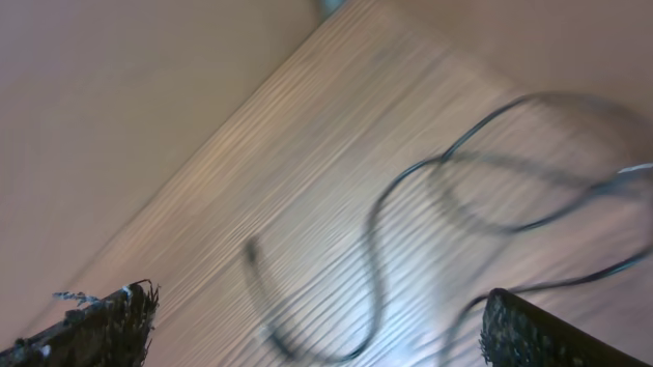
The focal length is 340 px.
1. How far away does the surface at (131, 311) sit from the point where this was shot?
about 81mm
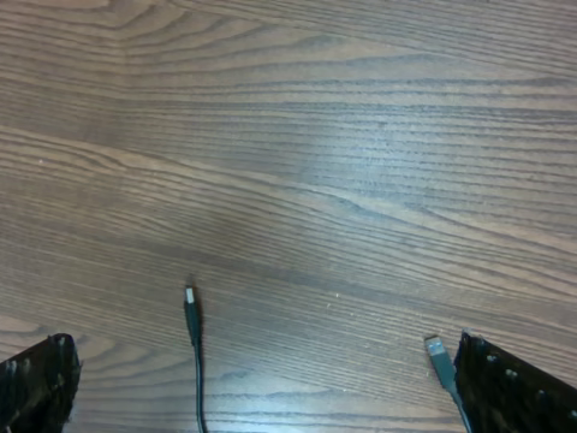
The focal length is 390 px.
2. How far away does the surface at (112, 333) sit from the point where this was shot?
about 324mm
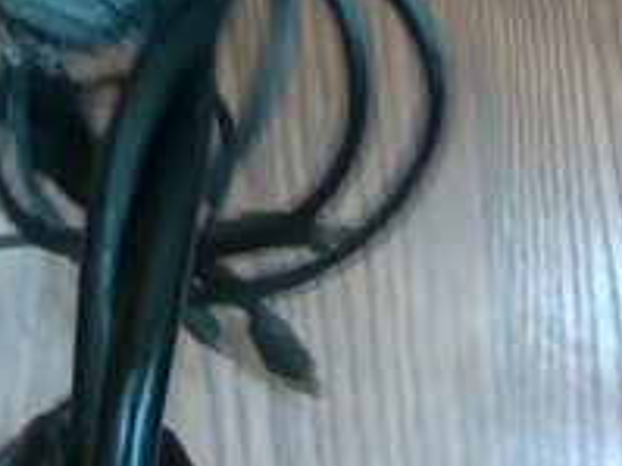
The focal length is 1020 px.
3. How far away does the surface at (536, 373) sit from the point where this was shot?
about 397mm
